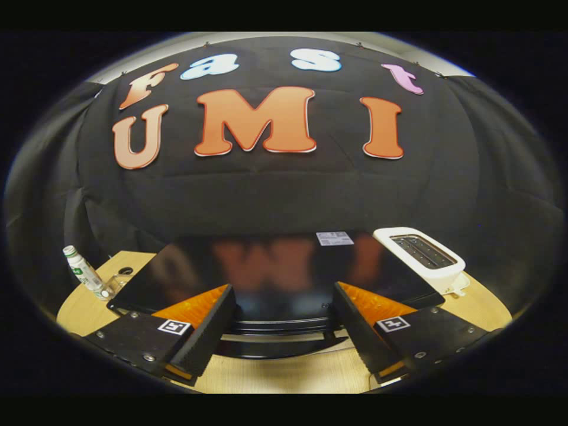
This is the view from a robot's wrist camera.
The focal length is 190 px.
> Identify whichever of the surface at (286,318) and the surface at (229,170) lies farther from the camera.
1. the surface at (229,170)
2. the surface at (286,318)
1
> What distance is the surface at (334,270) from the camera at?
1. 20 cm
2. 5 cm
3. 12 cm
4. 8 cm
1
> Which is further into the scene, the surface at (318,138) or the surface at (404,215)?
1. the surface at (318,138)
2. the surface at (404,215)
2
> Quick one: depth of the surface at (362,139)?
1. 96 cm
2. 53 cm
2
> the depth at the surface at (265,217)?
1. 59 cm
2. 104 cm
1
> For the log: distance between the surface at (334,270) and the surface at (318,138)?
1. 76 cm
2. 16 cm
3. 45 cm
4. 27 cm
3
